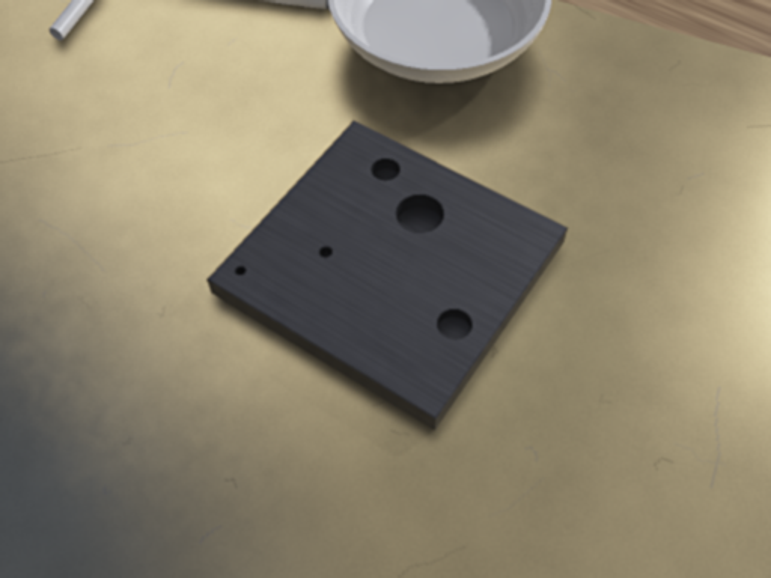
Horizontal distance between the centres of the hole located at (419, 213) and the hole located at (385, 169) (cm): 2.3
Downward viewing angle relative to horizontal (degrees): 58
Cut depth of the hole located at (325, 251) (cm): 0.4
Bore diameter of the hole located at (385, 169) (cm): 1.1
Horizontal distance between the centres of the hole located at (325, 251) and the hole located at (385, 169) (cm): 4.1
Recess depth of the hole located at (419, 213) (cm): 0.8
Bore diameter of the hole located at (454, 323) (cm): 1.2
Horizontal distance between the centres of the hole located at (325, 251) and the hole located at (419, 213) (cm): 3.5
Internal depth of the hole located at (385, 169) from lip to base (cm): 0.6
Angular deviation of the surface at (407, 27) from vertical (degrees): 90
